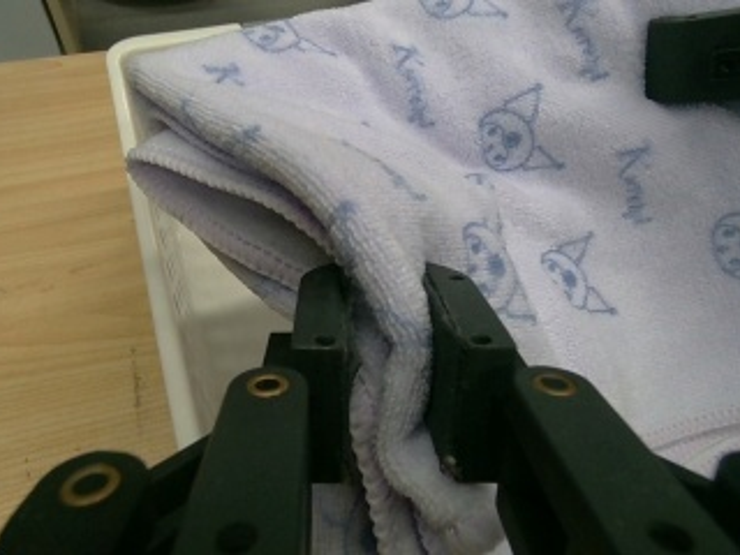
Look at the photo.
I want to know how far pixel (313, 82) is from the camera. Looks like 141 mm.
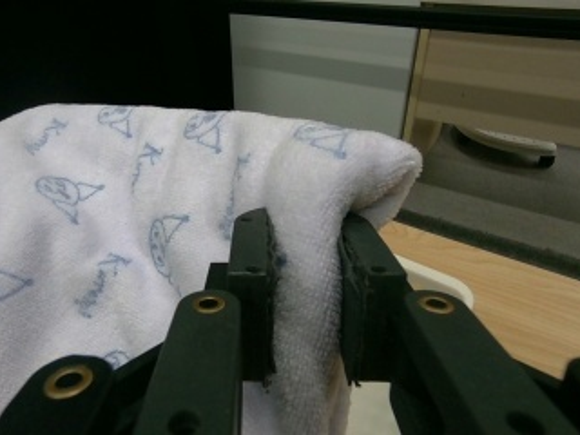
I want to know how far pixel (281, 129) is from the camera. Looks like 123 mm.
